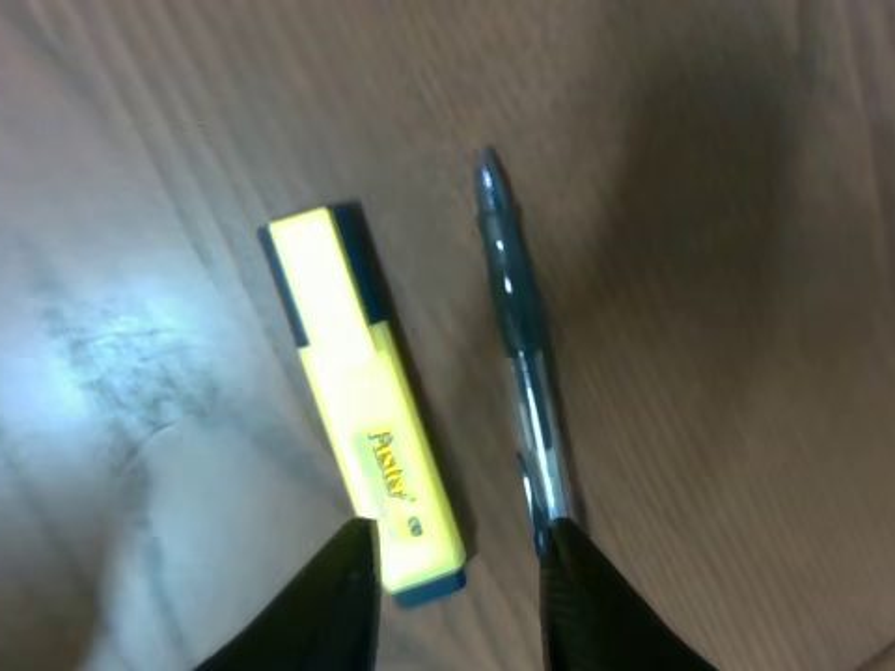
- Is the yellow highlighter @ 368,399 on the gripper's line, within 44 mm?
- Yes.
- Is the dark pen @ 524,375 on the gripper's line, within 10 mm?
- No.
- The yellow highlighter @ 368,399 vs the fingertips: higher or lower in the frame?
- Higher.
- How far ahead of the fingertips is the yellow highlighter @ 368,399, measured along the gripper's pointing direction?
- 69 mm.
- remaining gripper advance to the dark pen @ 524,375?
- 86 mm.
